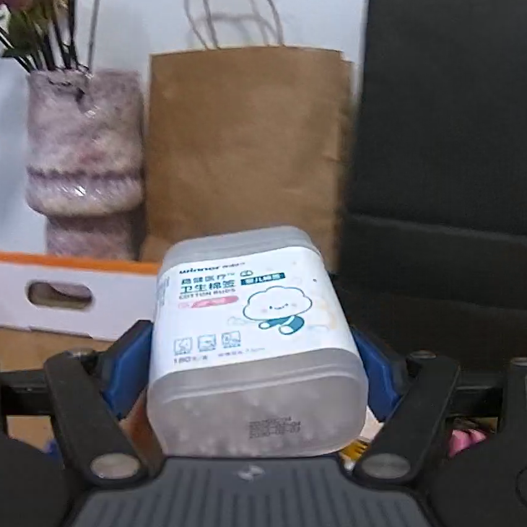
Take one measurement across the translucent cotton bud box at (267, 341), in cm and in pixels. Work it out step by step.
True size: about 5.1 cm
Opposite edges: (152, 341), (355, 341)
Size in the image = 355 - 152 = 203 px
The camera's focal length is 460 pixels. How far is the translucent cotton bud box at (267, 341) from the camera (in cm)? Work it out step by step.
Depth = focal length * true size / size in the image = 460 * 5.1 / 203 = 11.6 cm
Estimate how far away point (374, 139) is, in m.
0.355
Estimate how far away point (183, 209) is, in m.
0.469
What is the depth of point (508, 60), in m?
0.311
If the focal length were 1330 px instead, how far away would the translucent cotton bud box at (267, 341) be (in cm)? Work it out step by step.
Depth = focal length * true size / size in the image = 1330 * 5.1 / 203 = 33.4 cm
